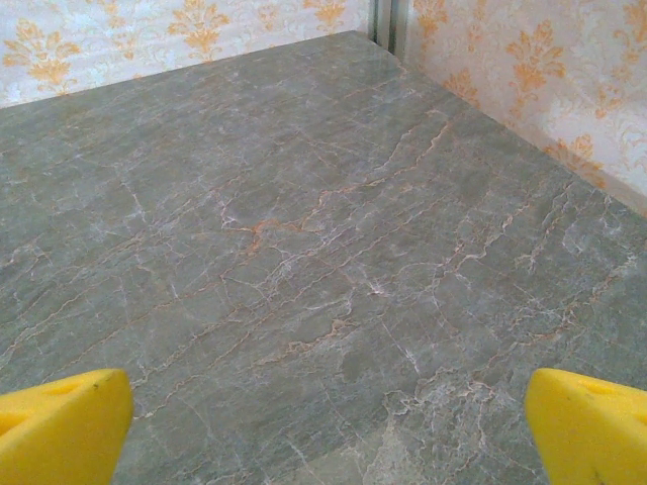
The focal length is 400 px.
**Is pixel (487, 204) or is the corner post at (385, 22) the farther one from the camera?**
I'd go with the corner post at (385, 22).

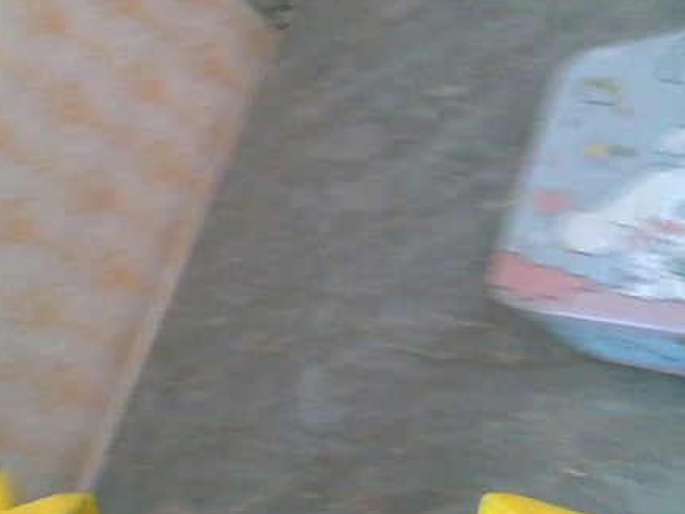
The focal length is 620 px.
**Is pixel (340, 272) or is the pastel blue-pink rectangular tin at (674, 217) the farther one from the camera?**
I'd go with pixel (340, 272).

